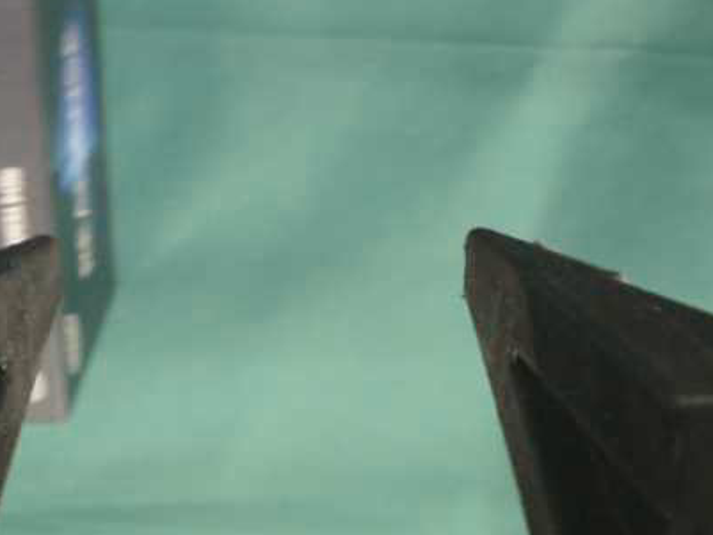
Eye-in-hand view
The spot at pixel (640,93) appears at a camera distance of 0.40 m.
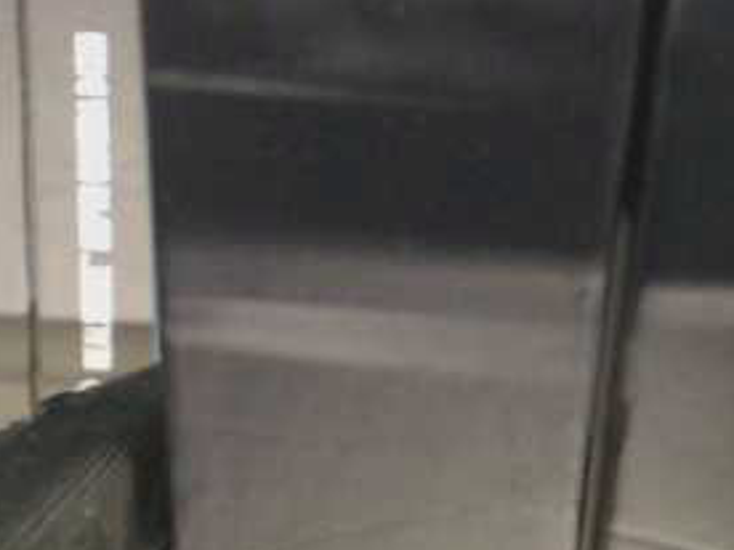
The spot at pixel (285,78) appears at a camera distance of 0.10 m.
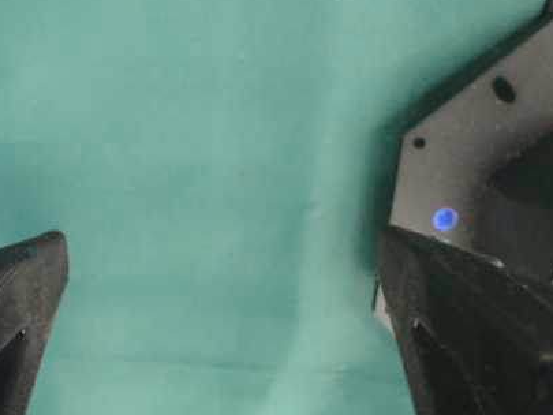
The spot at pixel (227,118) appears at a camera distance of 0.38 m.
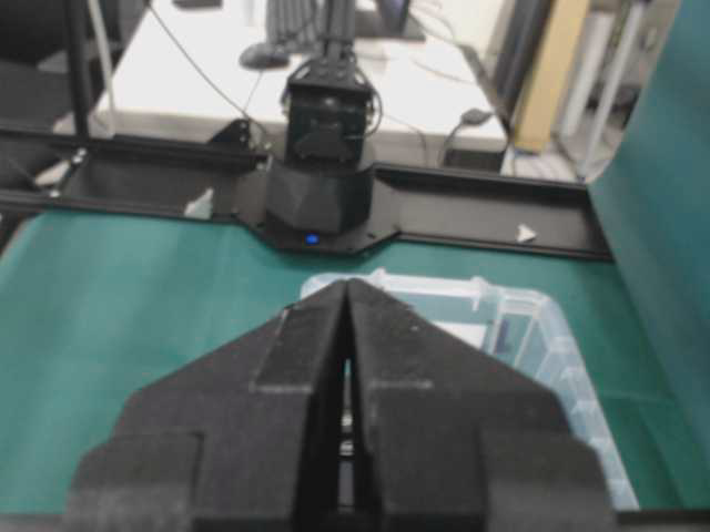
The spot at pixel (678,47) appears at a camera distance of 0.74 m.
